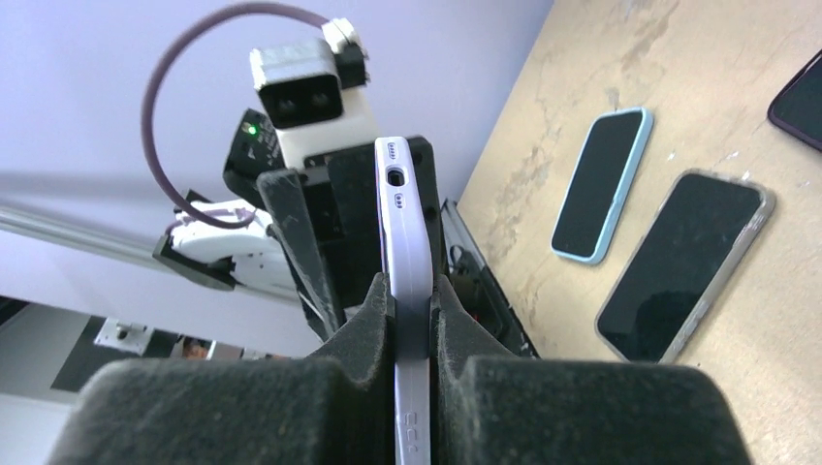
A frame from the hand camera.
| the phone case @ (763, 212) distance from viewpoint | 0.258 meters |
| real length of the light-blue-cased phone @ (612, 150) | 0.152 meters |
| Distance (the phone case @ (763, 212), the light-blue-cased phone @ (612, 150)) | 0.161 meters |
